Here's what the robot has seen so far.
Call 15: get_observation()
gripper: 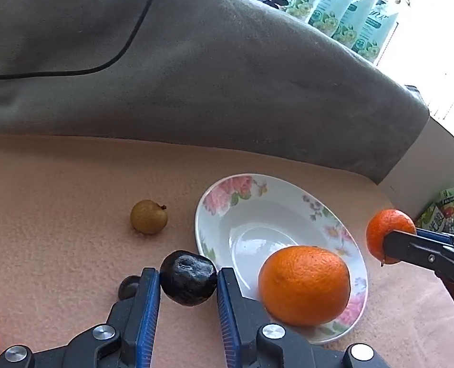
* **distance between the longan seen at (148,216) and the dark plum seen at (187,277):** 12.0 centimeters
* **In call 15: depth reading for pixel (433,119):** 46.6 centimeters
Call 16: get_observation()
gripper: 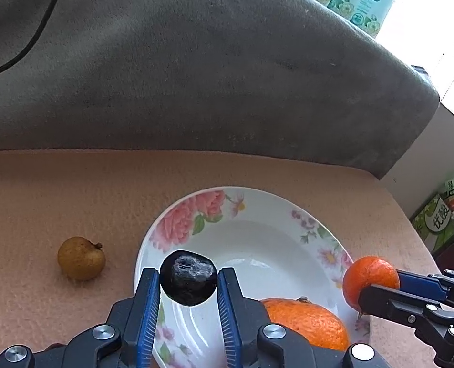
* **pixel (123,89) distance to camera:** 18.7 centimeters
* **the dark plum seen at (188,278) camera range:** 11.0 centimeters
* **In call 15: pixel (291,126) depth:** 36.1 centimeters
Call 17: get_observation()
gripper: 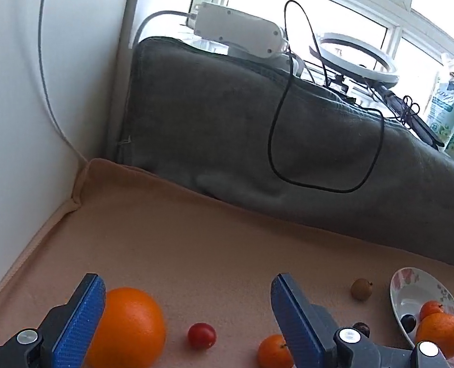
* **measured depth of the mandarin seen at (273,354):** 21.9 centimeters
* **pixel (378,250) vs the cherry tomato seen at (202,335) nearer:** the cherry tomato seen at (202,335)
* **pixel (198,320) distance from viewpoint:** 25.0 centimeters
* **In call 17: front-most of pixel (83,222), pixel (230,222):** pixel (83,222)
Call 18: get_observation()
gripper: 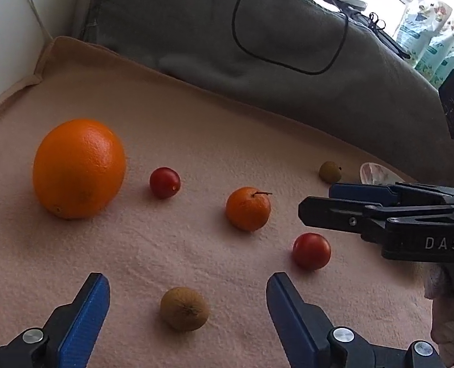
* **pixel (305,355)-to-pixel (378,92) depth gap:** 31.6 centimeters
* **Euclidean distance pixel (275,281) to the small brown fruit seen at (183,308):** 6.4 centimeters
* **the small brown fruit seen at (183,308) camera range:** 14.6 centimeters
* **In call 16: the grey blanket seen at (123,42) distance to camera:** 16.6 centimeters
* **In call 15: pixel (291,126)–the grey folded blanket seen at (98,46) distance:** 24.3 centimeters
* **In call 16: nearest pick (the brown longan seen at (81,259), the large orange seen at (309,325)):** the large orange
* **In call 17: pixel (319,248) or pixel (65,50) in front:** pixel (65,50)
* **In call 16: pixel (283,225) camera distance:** 24.1 centimeters
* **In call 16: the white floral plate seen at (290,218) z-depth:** 24.4 centimeters
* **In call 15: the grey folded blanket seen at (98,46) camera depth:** 21.7 centimeters
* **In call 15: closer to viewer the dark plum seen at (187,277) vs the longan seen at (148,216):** the dark plum
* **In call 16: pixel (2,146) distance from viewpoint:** 17.7 centimeters
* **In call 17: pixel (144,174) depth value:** 36.5 centimeters
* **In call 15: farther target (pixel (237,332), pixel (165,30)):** pixel (165,30)
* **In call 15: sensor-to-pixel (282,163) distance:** 39.2 centimeters
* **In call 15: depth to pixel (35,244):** 17.9 centimeters
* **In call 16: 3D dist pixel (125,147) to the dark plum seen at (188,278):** 15.8 centimeters
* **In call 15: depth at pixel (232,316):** 8.6 centimeters
